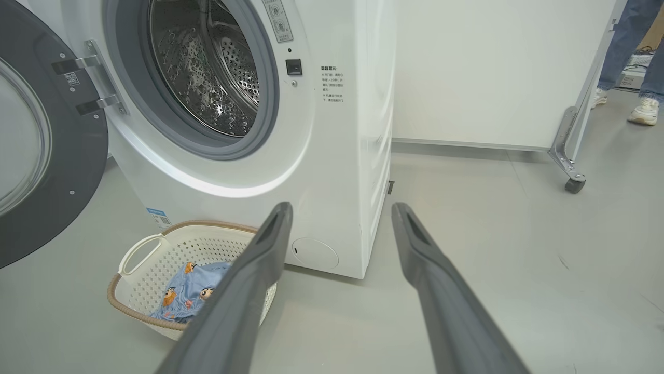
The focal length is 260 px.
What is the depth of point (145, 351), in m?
0.49
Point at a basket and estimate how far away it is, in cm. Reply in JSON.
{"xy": [204, 242], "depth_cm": 60.2}
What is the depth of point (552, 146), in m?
0.88
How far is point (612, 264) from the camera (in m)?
0.57
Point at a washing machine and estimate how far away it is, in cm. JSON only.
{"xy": [231, 91], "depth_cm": 63.1}
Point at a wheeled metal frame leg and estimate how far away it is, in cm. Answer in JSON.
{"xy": [575, 183], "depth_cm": 77.5}
